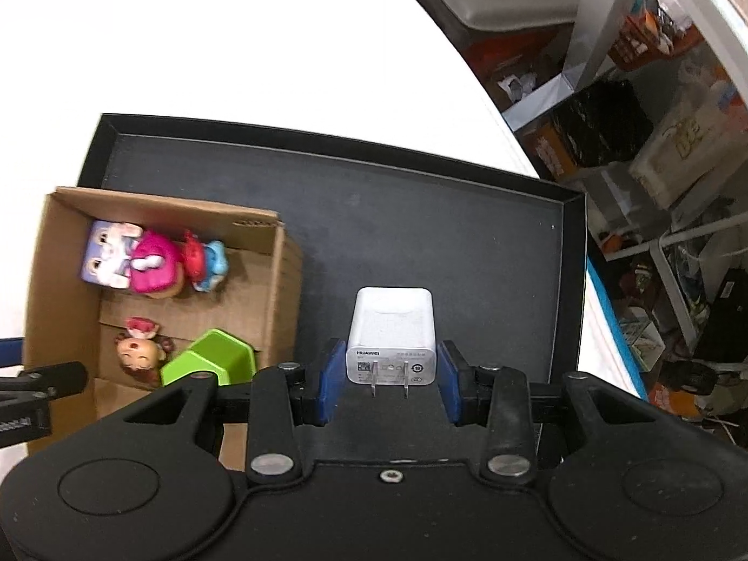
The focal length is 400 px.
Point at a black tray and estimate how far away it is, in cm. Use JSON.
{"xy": [495, 242], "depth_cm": 32.9}
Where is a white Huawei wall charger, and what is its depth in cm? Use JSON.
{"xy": [390, 344], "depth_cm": 13.1}
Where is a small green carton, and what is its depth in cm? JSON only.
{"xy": [222, 354], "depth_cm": 22.3}
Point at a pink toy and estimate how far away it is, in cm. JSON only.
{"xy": [156, 259], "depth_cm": 20.6}
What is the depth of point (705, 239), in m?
0.576
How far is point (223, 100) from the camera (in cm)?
30.9
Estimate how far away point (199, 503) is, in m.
0.044
